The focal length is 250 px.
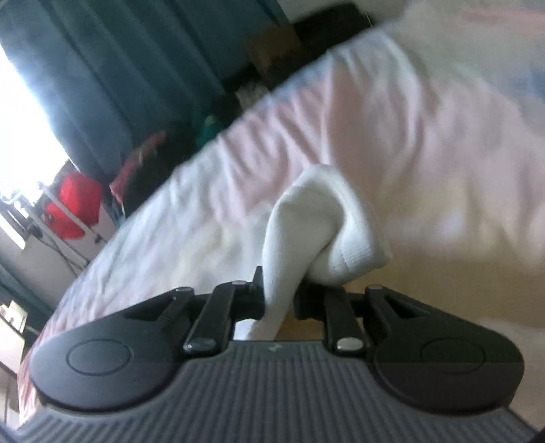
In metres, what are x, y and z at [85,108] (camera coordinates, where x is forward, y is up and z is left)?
(0.977, 0.585, 1.038)

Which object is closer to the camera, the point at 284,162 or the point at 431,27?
the point at 284,162

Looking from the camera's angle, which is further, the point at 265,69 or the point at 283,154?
the point at 265,69

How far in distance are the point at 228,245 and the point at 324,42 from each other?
960mm

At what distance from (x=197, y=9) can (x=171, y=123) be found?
0.71 meters

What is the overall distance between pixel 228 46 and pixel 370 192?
1.43m

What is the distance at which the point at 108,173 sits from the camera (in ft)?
3.83

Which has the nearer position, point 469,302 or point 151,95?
point 469,302

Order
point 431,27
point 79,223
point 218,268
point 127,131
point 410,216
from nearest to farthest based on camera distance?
1. point 410,216
2. point 218,268
3. point 431,27
4. point 79,223
5. point 127,131

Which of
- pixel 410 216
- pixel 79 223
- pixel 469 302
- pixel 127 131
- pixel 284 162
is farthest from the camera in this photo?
pixel 127 131

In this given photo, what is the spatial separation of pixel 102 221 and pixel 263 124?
1.16 metres

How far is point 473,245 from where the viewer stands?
0.433 ft

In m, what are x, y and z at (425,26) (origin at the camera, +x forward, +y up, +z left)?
(0.387, 0.446, -0.348)

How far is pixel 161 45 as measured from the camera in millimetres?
1034

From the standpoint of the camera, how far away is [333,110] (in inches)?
12.45

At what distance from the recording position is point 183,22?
1.02m

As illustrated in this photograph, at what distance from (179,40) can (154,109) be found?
0.42m

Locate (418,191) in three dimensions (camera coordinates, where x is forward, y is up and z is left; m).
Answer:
(0.183, 0.021, -0.115)

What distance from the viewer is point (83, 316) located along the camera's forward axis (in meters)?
0.33

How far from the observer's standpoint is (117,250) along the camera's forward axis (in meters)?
0.41

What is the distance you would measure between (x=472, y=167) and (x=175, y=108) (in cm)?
140.2

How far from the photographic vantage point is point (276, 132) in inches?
14.57

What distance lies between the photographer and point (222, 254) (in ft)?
0.84
